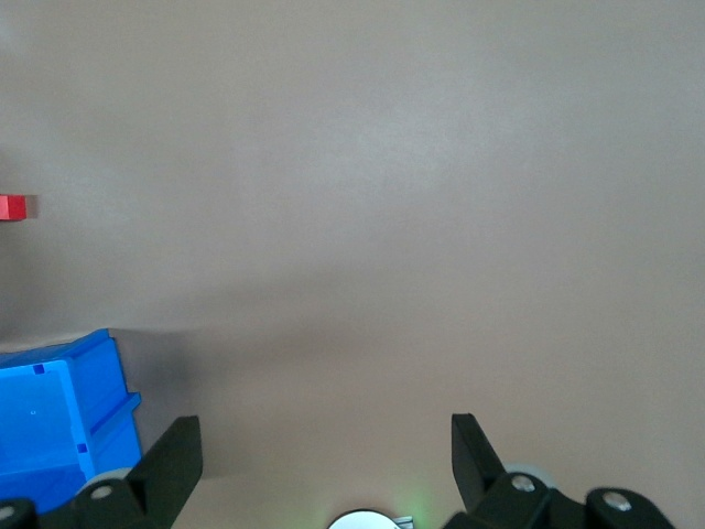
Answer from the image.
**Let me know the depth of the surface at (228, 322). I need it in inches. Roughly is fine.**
27

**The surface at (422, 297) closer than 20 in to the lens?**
No

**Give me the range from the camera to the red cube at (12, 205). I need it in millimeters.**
632

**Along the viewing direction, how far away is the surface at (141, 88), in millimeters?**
637

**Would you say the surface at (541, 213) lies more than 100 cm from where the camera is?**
No

